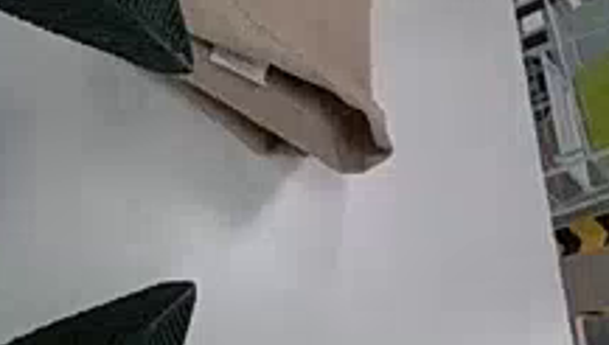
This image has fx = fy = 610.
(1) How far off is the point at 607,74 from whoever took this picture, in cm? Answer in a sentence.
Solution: Looking through the camera, the point at 607,74 is about 170.3 cm away.
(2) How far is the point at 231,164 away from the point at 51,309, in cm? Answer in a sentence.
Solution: A string stretched from the point at 231,164 to the point at 51,309 would measure 11.5 cm.
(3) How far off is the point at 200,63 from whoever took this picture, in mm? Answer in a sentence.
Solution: The estimated depth of the point at 200,63 from the camera is 308 mm.
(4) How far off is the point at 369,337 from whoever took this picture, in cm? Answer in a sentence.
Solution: Measured from the camera, the point at 369,337 is 34.5 cm away.
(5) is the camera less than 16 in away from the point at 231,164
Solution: Yes.
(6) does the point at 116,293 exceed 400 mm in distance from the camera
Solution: No.
